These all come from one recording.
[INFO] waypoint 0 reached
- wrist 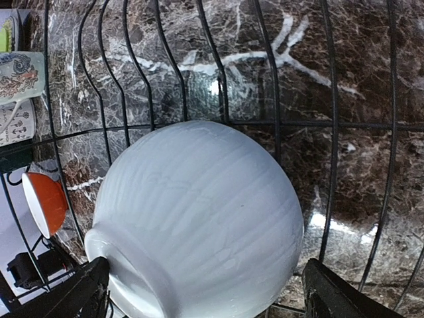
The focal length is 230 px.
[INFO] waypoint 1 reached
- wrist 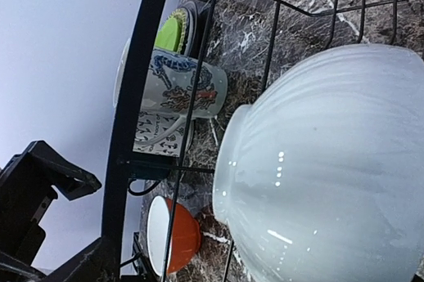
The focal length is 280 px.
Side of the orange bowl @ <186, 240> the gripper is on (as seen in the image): right
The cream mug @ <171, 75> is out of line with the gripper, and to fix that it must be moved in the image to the right.
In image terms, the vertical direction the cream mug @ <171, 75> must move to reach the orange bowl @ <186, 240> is down.
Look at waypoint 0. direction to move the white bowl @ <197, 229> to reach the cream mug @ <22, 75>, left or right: left
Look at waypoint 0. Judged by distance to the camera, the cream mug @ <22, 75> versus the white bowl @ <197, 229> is farther.
